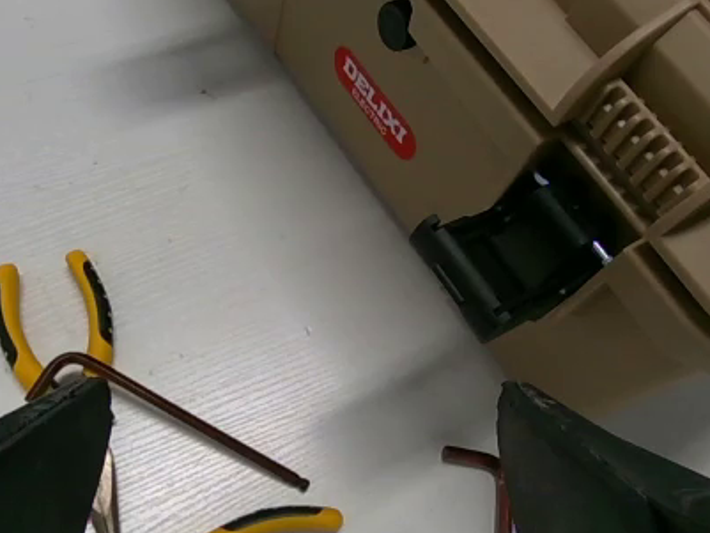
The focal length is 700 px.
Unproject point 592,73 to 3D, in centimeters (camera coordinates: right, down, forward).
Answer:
(8.1, -6.5, 24.5)

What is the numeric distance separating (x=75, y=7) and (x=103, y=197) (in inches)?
5.98

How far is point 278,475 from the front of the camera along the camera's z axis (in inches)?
13.80

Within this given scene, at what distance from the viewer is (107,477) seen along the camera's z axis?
32.6cm

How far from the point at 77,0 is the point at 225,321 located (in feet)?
0.834

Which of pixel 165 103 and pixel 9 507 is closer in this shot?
pixel 9 507

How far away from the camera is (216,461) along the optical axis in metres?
0.350

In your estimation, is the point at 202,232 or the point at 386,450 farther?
the point at 202,232

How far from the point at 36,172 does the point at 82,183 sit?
0.089ft

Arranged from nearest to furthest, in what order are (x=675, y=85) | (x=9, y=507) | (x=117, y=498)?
(x=9, y=507)
(x=675, y=85)
(x=117, y=498)

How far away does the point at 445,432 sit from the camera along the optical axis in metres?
0.386

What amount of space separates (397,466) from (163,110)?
0.867 feet

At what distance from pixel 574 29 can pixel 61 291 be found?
0.284 m

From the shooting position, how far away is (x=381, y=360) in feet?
1.309

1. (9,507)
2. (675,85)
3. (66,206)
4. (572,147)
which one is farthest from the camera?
(66,206)

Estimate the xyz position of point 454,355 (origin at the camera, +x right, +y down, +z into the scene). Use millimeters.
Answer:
(58, 53, 411)

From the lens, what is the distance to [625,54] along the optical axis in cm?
24.2

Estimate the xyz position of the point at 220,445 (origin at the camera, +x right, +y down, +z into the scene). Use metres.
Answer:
(-0.070, 0.093, 0.355)

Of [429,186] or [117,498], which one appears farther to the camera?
[429,186]

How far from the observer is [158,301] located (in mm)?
384

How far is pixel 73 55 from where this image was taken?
45.2 centimetres

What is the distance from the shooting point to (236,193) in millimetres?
430

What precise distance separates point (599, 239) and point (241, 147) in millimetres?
247
